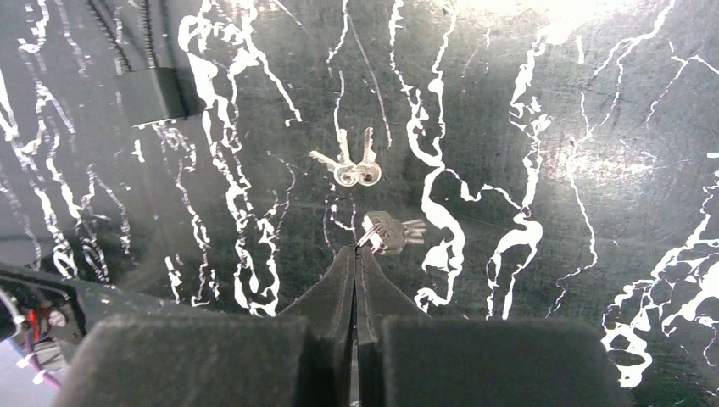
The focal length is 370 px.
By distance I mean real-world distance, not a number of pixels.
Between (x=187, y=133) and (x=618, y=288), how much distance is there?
0.892ft

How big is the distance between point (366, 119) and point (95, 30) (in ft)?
0.629

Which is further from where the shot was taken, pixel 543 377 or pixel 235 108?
pixel 235 108

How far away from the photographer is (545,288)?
205 millimetres

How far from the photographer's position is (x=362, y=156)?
210mm

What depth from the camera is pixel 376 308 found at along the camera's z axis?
0.278ft

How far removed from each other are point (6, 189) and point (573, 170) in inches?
17.87

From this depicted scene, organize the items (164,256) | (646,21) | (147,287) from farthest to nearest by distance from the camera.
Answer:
(147,287)
(164,256)
(646,21)

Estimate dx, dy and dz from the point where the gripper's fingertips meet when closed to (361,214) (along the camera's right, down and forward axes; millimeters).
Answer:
(9, -13, 75)

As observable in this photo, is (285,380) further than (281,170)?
No

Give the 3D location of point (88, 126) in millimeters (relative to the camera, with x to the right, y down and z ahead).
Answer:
(-202, -60, 270)

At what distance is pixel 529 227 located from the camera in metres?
0.195

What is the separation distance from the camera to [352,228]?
0.230 meters

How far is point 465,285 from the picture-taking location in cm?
22.0

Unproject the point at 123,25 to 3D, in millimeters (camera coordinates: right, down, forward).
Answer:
(-149, -115, 229)

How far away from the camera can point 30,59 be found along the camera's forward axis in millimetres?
264

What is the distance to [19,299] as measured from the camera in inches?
14.92

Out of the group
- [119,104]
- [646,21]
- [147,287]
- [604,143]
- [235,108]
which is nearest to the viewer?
[646,21]

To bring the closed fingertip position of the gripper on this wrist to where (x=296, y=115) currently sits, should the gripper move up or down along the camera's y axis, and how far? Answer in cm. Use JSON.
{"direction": "up", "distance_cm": 7.1}

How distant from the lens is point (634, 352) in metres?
0.202

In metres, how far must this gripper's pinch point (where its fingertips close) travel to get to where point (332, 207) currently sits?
0.082

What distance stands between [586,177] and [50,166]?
0.387 meters

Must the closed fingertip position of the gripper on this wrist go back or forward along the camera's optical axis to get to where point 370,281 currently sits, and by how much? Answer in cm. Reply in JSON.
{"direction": "back", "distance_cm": 4.5}

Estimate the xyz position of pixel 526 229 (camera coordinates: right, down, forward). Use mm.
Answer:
(89, 12, 196)

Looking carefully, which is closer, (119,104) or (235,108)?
(235,108)

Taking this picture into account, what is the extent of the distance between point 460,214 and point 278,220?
0.118 meters
